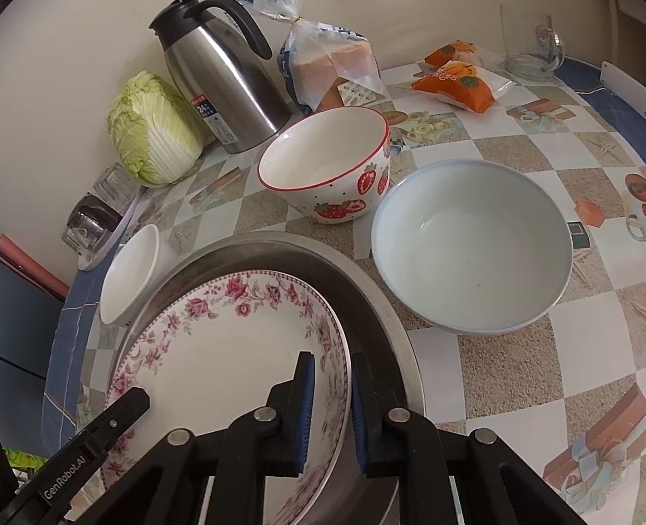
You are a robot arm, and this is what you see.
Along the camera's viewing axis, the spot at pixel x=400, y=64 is 39.8 cm out.
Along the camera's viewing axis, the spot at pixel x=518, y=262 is 14.3 cm out.
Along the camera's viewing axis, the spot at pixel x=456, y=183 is 16.7 cm out.
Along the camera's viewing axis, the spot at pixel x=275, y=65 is 37.7 cm out.
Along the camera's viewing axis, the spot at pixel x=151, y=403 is 16.2 cm out.
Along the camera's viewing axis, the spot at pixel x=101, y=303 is 24.6 cm out.
